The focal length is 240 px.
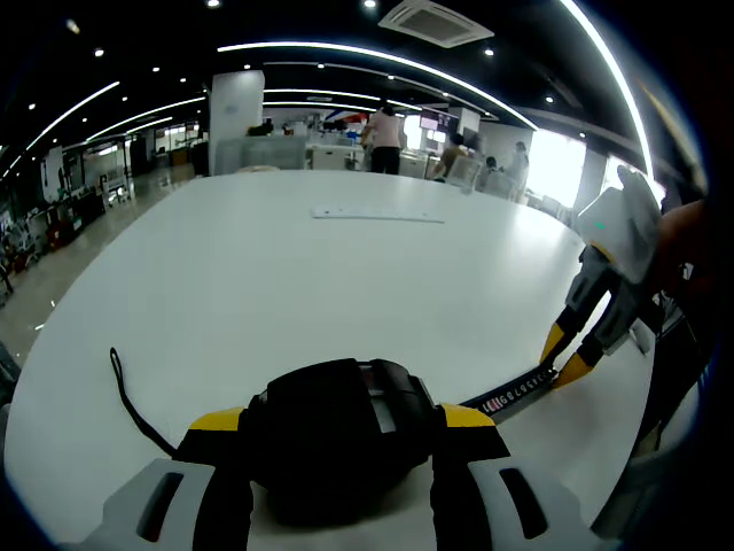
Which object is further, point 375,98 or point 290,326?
point 375,98

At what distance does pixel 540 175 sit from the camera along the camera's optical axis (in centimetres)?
357.5

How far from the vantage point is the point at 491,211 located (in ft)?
2.490

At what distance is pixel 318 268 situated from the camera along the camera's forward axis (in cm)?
29.8

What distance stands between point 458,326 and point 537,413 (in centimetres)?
12.5

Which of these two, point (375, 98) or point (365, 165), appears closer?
point (365, 165)

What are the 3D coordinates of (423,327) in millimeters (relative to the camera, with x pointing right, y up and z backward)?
(69, -36, -231)

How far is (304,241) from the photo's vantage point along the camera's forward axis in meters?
0.354

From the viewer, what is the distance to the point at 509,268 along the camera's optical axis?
378mm

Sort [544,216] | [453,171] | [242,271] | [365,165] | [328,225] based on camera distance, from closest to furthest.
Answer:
[242,271]
[328,225]
[544,216]
[453,171]
[365,165]

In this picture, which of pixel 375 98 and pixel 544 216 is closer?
pixel 544 216

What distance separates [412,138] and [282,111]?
357.2cm

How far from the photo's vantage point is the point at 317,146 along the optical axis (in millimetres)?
2633

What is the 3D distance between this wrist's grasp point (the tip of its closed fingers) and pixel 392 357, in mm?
87

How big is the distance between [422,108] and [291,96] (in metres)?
3.644

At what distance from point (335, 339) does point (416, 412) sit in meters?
0.136

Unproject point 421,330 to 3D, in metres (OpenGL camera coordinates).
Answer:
(0.065, -0.038, -0.228)

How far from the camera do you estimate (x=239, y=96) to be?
350.4 cm

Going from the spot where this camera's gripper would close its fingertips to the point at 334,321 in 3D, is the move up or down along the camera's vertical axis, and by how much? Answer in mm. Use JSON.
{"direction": "up", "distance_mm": 30}

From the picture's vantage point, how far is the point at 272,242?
13.43 inches

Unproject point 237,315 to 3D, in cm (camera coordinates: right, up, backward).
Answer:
(-11.1, -2.3, -21.5)

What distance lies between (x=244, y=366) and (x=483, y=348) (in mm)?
219

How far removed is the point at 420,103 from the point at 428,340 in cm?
703.3

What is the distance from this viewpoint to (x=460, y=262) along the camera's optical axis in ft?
1.188

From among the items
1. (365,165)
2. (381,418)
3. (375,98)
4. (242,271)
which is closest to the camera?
(381,418)

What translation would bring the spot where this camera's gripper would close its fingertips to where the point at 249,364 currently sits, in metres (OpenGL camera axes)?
(-0.085, 0.001, -0.058)

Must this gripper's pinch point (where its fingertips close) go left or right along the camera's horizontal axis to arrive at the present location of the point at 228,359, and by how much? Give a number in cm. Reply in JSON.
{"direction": "left", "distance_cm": 10.4}
